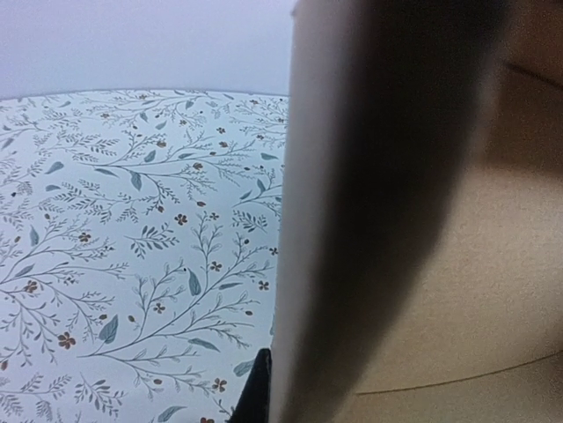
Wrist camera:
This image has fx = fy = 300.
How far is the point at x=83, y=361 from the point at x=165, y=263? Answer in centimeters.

about 14.8 cm

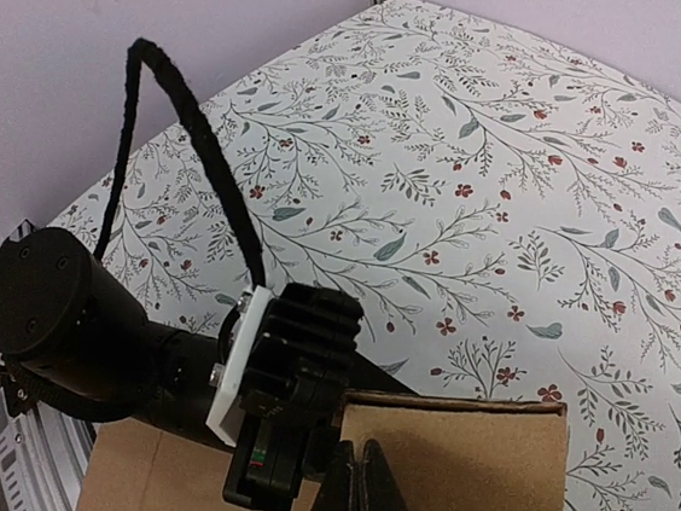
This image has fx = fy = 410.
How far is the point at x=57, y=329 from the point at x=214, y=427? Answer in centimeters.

about 6.8 cm

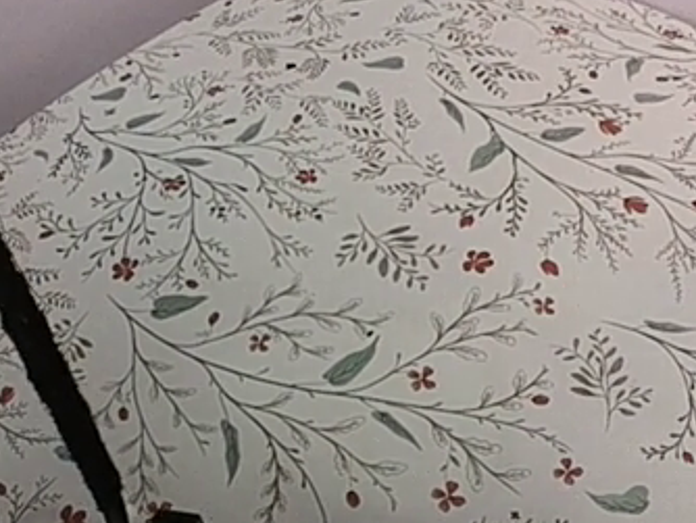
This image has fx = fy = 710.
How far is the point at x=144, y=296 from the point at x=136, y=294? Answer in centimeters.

about 0.6 cm

